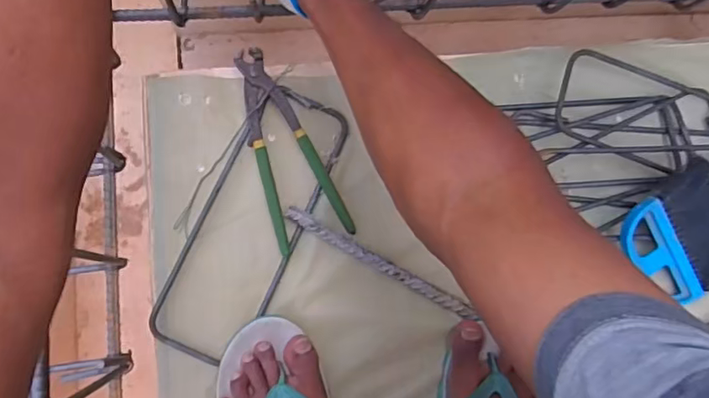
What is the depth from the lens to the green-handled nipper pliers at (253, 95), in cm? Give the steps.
Edge pixels: (243, 51), (353, 234)
Actual span across the view: about 22.5 cm
Span in the image = sqrt((353 - 243)^2 + (234 - 51)^2) = 214 px
Focal length: about 550 px
Distance = focal length * actual span / span in the image = 550 * 22.5 / 214 = 57.8 cm
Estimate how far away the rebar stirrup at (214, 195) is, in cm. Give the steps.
Edge pixels: (310, 98), (188, 356)
Actual span across the view: about 29.9 cm
Span in the image = sqrt((310 - 188)^2 + (356 - 98)^2) = 285 px
Distance = focal length * actual span / span in the image = 550 * 29.9 / 285 = 57.7 cm
